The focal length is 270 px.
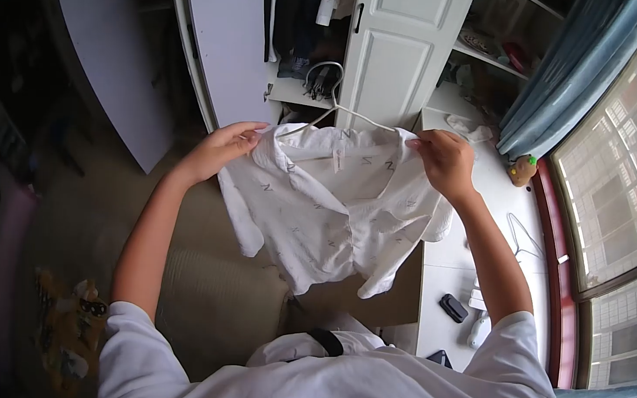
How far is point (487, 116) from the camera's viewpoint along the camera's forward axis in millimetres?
1171

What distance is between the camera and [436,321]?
71.8 centimetres

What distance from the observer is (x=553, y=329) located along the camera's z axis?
0.63 metres

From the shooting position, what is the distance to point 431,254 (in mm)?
824

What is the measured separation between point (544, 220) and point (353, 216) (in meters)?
0.99

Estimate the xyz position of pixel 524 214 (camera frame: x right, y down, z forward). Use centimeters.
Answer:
(90.3, 9.3, 92.7)

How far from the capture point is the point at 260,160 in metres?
0.39

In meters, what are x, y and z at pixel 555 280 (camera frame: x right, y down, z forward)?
(0.926, 0.362, 0.717)

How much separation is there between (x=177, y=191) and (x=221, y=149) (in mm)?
83

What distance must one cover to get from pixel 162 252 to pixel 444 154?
16.08 inches

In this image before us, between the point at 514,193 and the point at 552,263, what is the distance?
0.39 metres

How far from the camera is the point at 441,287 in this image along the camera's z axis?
0.77 metres

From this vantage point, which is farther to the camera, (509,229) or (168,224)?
(509,229)

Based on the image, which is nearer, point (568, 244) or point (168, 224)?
point (168, 224)

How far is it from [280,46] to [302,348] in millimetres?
1165

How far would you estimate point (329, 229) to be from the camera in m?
0.60

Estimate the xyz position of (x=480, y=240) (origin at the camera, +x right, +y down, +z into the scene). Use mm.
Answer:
(229, 65, 328)

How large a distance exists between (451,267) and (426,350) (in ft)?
0.96

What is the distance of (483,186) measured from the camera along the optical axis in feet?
3.40

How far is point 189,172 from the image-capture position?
324 mm

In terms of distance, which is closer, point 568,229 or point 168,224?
point 168,224
